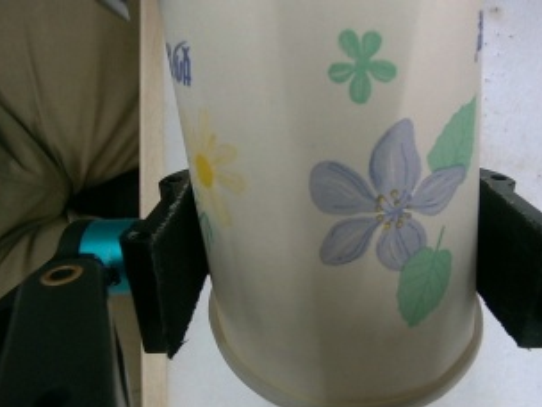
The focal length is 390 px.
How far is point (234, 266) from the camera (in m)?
0.082
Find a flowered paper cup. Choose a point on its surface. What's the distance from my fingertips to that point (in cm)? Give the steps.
Where the fingertips would meet: at (331, 236), depth ~ 11.2 cm
Flowered paper cup: at (328, 86), depth ~ 6.3 cm
Forward = object depth - fingertip depth = 6.3 - 11.2 = -4.9 cm
Right of the fingertips ~ -0.4 cm
Down from the fingertips ~ -2.7 cm
Distance = sqrt(forward**2 + right**2 + down**2) = sqrt((-4.9)**2 + (-0.4)**2 + (-2.7)**2) = 5.6 cm
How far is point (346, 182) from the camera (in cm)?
6.8
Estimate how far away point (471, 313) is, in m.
0.091
